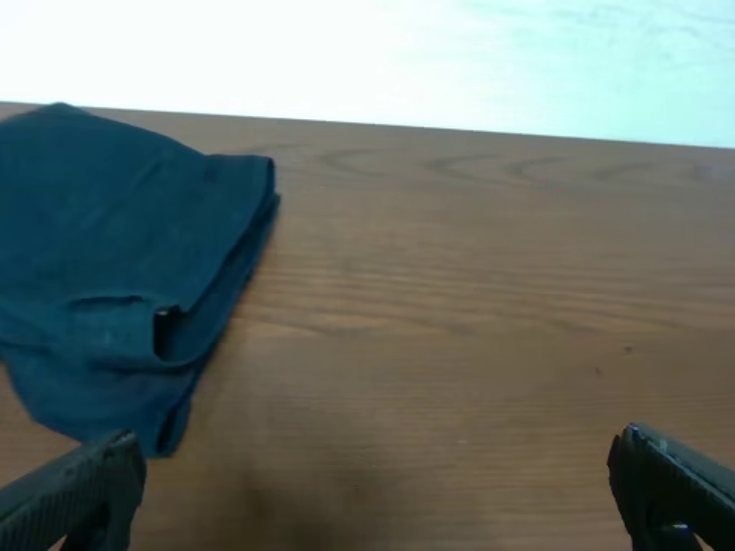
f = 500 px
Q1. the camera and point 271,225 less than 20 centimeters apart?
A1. no

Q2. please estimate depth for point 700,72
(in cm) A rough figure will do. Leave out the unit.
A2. 61

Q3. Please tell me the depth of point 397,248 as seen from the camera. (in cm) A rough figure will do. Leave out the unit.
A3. 41

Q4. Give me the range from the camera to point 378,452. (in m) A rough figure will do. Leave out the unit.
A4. 0.26

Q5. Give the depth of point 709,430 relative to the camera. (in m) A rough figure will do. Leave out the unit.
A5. 0.30

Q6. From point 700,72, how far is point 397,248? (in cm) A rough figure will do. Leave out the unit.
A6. 50

